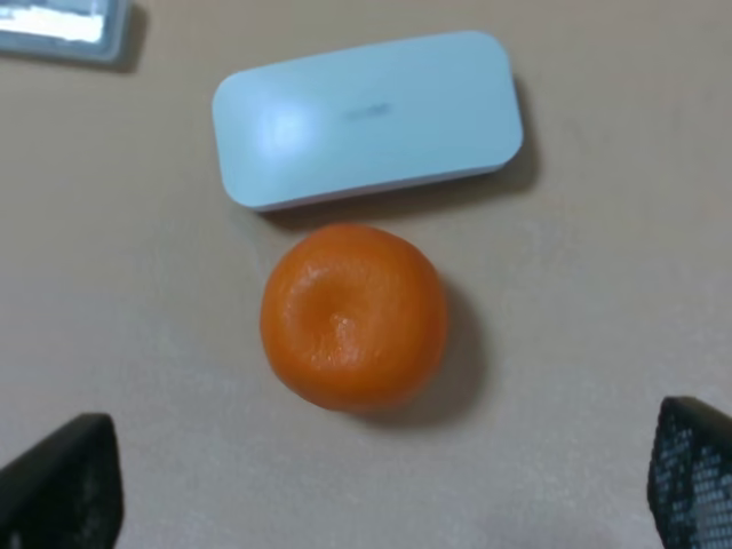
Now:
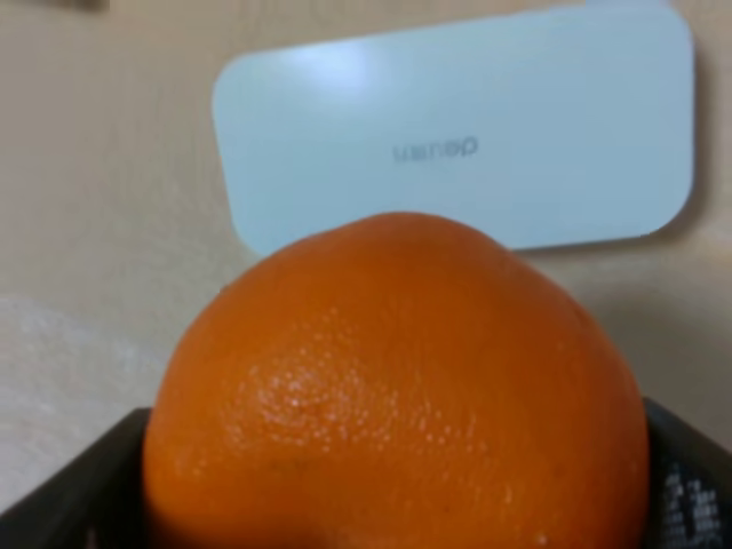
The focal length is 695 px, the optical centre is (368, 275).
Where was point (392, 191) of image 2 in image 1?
[333, 137]
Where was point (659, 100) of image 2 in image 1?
[493, 77]
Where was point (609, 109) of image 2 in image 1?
[464, 82]
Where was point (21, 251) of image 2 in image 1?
[40, 233]
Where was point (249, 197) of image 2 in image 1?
[232, 153]
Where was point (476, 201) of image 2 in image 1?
[388, 139]
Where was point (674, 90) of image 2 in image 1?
[501, 72]
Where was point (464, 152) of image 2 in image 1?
[379, 109]
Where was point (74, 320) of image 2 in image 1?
[76, 287]
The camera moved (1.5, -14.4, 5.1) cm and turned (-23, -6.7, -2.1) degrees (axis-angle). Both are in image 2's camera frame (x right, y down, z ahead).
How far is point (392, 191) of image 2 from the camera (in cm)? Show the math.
Same point in image 1: (333, 137)
Lens distortion: small
With the camera's turn undone = (333, 137) rotated by (23, 6.7, 2.1) degrees = (429, -199)
Shift in y = -199 - 191 = -390 px
Pixels from centre = -199 - 275 = -474 px
Depth = (focal length * move down - pixels from centre * move ahead) / shift = (695 * (-14.4) - (-474) * 5.1) / (-390) = (-10008 - (-2417.4)) / (-390) = -7590.6 / (-390) = 19.5 cm
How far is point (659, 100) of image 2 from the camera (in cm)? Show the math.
Same point in image 1: (493, 77)
Lens distortion: small
With the camera's turn undone = (493, 77) rotated by (23, 6.7, 2.1) degrees = (637, -292)
Shift in y = -292 - 100 = -392 px
Pixels from centre = -292 - 275 = -567 px
Depth = (focal length * move down - pixels from centre * move ahead) / shift = (695 * (-14.4) - (-567) * 5.1) / (-392) = (-10008 - (-2891.7)) / (-392) = -7116.3 / (-392) = 18.2 cm
